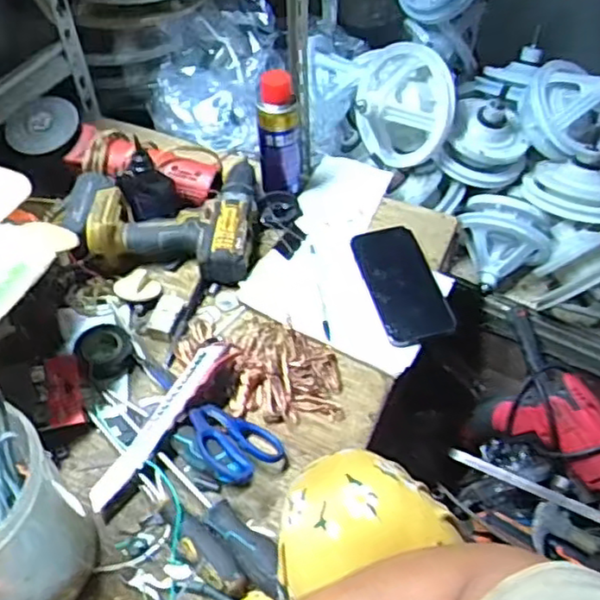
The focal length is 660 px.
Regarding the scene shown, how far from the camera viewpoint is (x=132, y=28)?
1054 mm

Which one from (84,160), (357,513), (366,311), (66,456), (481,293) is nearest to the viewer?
(357,513)

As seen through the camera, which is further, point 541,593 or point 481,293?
point 481,293

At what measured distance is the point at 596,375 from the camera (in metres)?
0.89

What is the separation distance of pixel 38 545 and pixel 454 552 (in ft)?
1.06

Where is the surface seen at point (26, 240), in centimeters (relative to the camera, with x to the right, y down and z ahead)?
(-24.9, -5.4, 60.8)

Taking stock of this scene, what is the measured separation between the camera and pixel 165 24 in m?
1.06

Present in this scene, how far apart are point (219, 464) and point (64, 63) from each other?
687mm

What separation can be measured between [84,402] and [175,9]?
2.228 ft

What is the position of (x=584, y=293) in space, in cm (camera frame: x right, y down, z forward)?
(37.8, -0.9, 87.8)

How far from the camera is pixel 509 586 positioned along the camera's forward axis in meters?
0.34

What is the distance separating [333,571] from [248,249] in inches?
16.25

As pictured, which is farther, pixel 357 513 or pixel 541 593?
pixel 357 513

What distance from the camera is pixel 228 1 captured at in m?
1.13

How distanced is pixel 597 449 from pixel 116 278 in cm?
60.7

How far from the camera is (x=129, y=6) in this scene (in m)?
1.04

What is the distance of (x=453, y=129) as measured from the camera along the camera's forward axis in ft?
2.95

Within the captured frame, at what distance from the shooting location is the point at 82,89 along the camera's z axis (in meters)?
1.03

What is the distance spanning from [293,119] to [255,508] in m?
0.45

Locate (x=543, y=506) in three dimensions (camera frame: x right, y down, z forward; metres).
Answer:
(0.290, 0.246, 0.788)

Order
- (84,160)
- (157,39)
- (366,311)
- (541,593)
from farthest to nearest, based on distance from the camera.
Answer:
(157,39)
(84,160)
(366,311)
(541,593)

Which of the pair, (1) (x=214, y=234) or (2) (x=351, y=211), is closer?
(1) (x=214, y=234)

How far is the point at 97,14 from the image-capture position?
1.05 meters
